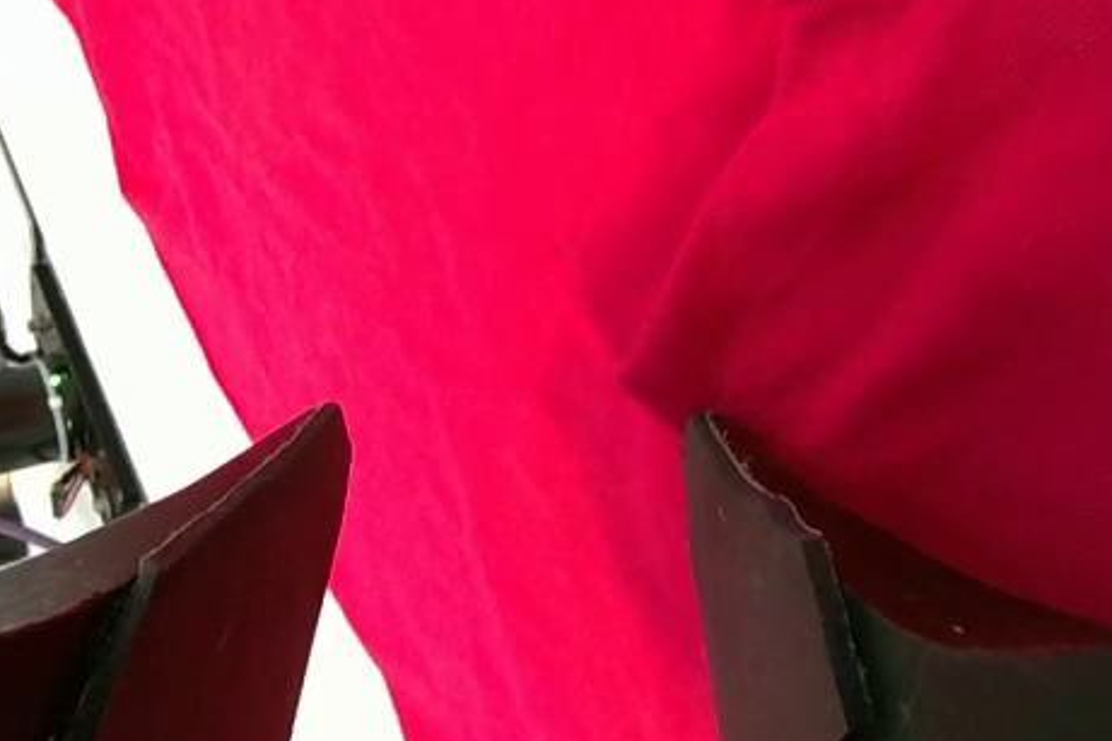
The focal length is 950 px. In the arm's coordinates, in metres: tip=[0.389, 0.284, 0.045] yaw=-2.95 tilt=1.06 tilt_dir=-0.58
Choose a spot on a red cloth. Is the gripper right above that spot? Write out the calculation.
Red cloth: at (580, 85)
Where the gripper would land: (621, 401)
Offset right in the image ≈ -0.009 m
Offset up in the image ≈ 0.053 m
Image right, in the arm's axes = (cos(yaw), sin(yaw)) = (cos(-2.95), sin(-2.95)) = (-0.982, -0.190)
Image up, in the arm's axes = (-sin(yaw), cos(yaw)) = (0.190, -0.982)
Move = offset right * image right + offset up * image up = -0.009 * (-0.982, -0.190) + 0.053 * (0.190, -0.982) = (0.019, -0.050) m
New position = tip + move = (0.389, 0.284) + (0.019, -0.050) = (0.408, 0.234) m
Length of the move = sqrt(0.019^2 + (-0.050)^2) = 0.053 m
Lined up (within 0.02 m)? 0.053 >= 0.02, so no
